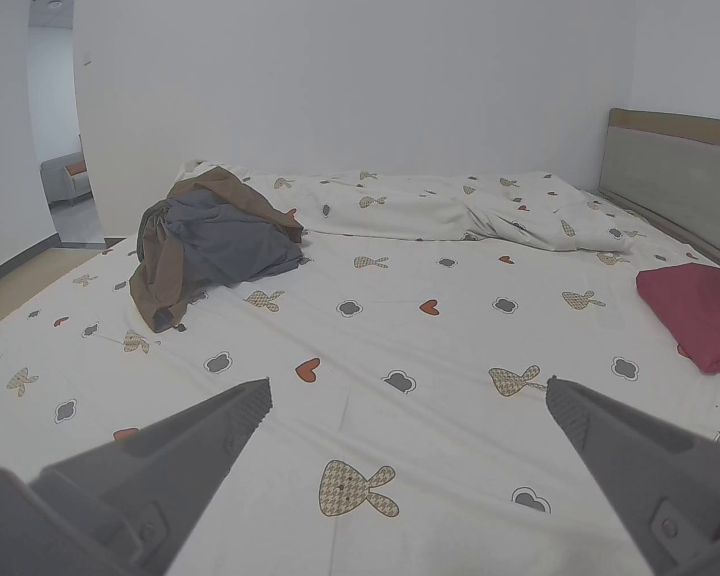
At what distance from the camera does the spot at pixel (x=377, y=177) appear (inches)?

46.7

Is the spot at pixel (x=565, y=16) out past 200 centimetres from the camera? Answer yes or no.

no

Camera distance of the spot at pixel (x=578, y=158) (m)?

1.064

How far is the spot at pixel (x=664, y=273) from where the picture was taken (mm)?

412

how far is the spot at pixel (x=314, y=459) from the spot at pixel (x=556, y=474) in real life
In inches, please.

10.1

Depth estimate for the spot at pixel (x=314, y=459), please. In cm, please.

31.1

